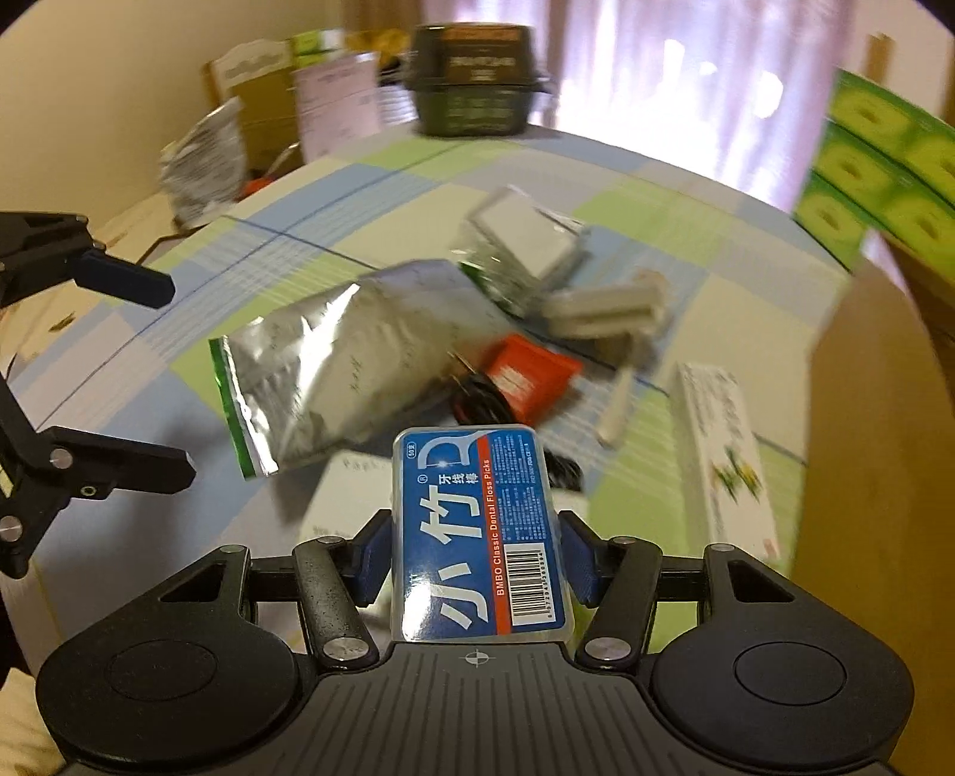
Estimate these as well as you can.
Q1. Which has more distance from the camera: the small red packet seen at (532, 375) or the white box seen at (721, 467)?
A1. The small red packet.

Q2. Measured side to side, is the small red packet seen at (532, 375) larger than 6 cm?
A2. No.

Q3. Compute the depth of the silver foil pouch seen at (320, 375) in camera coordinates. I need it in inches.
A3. 7.8 in.

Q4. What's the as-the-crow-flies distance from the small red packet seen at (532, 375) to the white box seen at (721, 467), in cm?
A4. 11.2 cm.

